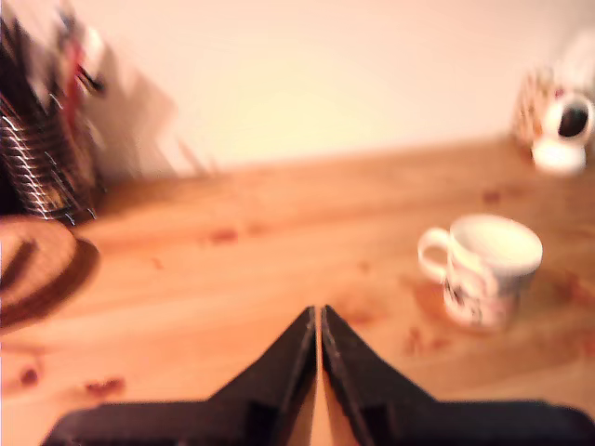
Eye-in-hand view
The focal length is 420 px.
Seen from the camera, point column 323, row 242 lies at a depth of 55.9 cm.
The picture puts point column 502, row 177 at a depth of 73.2 cm.
Measured from the camera, the farther of point column 11, row 317 and point column 391, row 201 is point column 391, row 201.
Point column 144, row 255 lies at roughly 53.7 cm from the camera.
